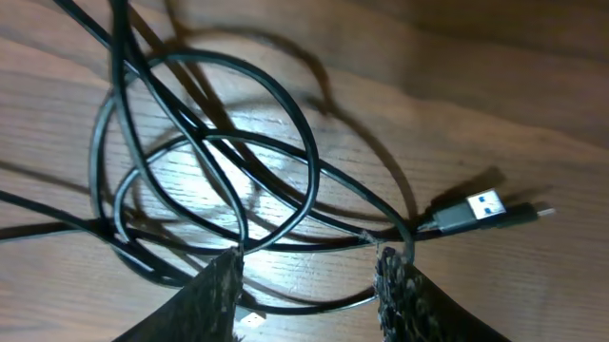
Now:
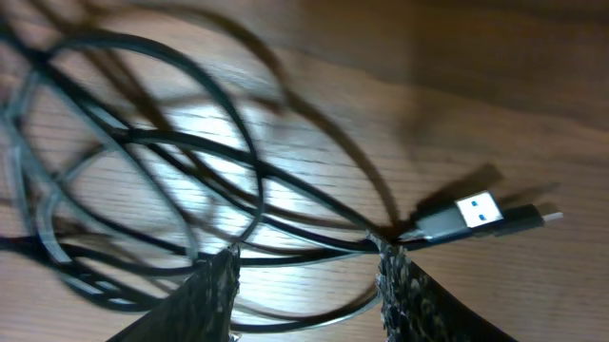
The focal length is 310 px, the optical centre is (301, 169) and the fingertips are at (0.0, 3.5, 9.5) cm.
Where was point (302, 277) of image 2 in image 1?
[326, 264]
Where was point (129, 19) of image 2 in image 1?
[211, 39]
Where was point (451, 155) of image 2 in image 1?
[463, 159]
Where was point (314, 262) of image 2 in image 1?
[339, 250]
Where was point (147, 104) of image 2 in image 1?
[213, 107]
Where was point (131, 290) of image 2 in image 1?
[176, 269]
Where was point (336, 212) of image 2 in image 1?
[365, 205]
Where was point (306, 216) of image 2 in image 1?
[339, 208]
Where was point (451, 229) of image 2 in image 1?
[461, 221]
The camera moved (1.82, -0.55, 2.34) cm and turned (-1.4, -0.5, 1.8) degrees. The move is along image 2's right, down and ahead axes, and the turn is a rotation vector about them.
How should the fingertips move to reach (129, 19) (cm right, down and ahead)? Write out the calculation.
In image 1: (211, 39)
Lens distortion: small
Without the rotation = (211, 39) rotated by (1.4, 0.5, -1.8) degrees = (209, 33)
Disparity in x = 209 - 129 = 80 px
Pixels from centre = 209 - 301 = -92 px
Depth = (focal length * move right - pixels from centre * move ahead) / disparity = (310 * 1.82 - (-92) * 2.34) / 80 = (564.2 - (-215.28)) / 80 = 779.48 / 80 = 9.7 cm
Right of the camera = (x - centre x) * depth / focal length = (129 - 301) * 9.7 / 310 = -5.4 cm
Down from the camera = (y - centre y) * depth / focal length = (19 - 169) * 9.7 / 310 = -4.7 cm
Offset = (right, down, depth) - fingertips = (-5.4, -4.7, 9.7) - (0.0, 3.5, 9.5) = (-5.4, -8.2, 0.2) cm
Would the fingertips close on that exact spot? no
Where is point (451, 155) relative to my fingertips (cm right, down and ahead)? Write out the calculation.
In image 1: (463, 159)
Lens distortion: small
Without the rotation = (463, 159) rotated by (1.4, 0.5, -1.8) degrees = (466, 146)
Disparity in x = 466 - 451 = 15 px
Pixels from centre = 466 - 301 = 165 px
Depth = (focal length * move right - pixels from centre * move ahead) / disparity = (310 * 1.82 - 165 * 2.34) / 15 = (564.2 - 386.1) / 15 = 178.1 / 15 = 11.9 cm
Right of the camera = (x - centre x) * depth / focal length = (451 - 301) * 11.9 / 310 = 5.8 cm
Down from the camera = (y - centre y) * depth / focal length = (155 - 169) * 11.9 / 310 = -0.5 cm
Offset = (right, down, depth) - fingertips = (5.8, -0.5, 11.9) - (0.0, 3.5, 9.5) = (5.8, -4.0, 2.4) cm
Would the fingertips close on that exact spot? no
